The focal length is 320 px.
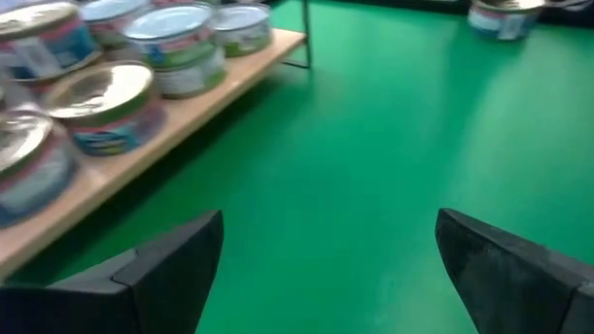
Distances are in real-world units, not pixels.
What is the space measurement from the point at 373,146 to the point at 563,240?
16.1 cm

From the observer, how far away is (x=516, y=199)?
24.2 centimetres

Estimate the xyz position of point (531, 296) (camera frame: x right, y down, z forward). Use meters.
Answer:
(0.051, 0.028, 0.066)

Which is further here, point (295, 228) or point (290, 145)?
point (290, 145)

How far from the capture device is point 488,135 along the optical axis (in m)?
0.29

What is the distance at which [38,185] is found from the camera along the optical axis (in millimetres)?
220

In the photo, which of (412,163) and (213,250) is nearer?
(213,250)

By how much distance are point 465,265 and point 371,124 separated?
0.25 m

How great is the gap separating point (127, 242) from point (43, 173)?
0.08 m

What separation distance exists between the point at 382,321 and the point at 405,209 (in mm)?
90

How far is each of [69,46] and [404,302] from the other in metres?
0.35

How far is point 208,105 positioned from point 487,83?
0.31 meters

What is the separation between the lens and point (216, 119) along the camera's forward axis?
36.4 cm

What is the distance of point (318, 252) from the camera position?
0.756 feet

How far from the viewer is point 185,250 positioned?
7.8 cm

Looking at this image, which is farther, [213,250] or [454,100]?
[454,100]

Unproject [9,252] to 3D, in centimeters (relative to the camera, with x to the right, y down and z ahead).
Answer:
(-18.6, 5.6, 20.6)

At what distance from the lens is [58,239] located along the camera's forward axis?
0.27 m

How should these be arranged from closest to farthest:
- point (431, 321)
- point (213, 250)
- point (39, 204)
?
point (213, 250) → point (431, 321) → point (39, 204)

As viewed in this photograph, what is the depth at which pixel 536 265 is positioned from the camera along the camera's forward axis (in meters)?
0.07

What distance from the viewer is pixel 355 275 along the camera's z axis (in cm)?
21.5

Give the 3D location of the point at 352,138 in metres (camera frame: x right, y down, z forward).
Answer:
(0.056, -0.029, 0.315)

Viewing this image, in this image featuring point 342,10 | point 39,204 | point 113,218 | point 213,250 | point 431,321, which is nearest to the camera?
point 213,250
